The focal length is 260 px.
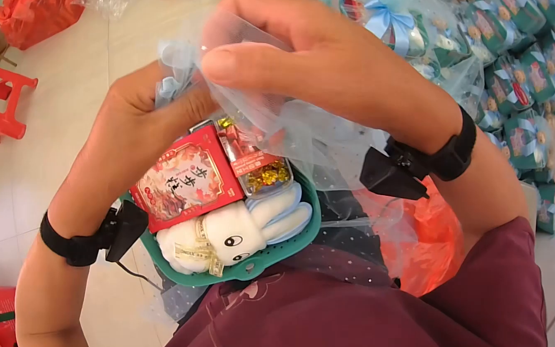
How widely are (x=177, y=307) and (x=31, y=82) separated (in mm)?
1401

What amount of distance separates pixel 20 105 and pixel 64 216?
138.4 cm

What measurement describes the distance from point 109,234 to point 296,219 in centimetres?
22.2

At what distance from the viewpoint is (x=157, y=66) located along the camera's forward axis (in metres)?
0.145

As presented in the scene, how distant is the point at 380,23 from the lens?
1.377 ft

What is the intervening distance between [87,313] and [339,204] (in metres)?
0.465

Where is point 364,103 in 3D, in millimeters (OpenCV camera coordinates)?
(45, -36, 121)

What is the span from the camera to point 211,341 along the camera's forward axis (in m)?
0.193

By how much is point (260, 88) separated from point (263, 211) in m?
0.207

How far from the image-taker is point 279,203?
31.5 cm

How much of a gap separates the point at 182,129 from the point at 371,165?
0.475 feet

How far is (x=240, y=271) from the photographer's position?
1.015 ft

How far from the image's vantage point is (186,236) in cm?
29.6

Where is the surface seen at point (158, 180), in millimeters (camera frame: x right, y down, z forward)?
(-149, 7, 295)

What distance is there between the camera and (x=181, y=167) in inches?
11.49

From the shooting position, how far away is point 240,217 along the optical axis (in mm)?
302

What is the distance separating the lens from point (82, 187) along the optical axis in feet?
0.459

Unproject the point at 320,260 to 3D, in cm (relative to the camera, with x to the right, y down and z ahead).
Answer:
(6.0, 11.4, 32.7)
